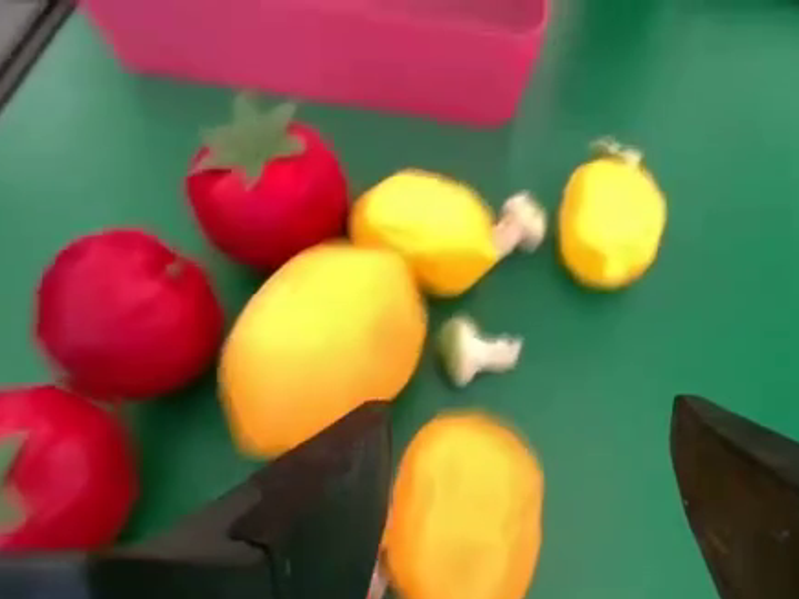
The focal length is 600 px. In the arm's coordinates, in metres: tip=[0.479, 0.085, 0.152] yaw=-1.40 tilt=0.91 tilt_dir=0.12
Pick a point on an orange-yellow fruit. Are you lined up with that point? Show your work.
Orange-yellow fruit: at (463, 524)
Spot straight below the gripper: (477, 552)
Gap right in the image ≈ -0.005 m
Gap up in the image ≈ 0.008 m
Image right, in the arm's axes = (cos(yaw), sin(yaw)) = (cos(-1.40), sin(-1.40)) = (0.170, -0.985)
Image up, in the arm's axes = (-sin(yaw), cos(yaw)) = (0.985, 0.170)
Move = gap right × image right + gap up × image up = -0.005 × (0.170, -0.985) + 0.008 × (0.985, 0.170) = (0.007, 0.006) m
New position = tip + move = (0.479, 0.085) + (0.007, 0.006) = (0.486, 0.091) m
Length of the move = √(0.007² + 0.006²) = 0.009 m
Lined up (within 0.02 m)? 0.009 < 0.02, so yes
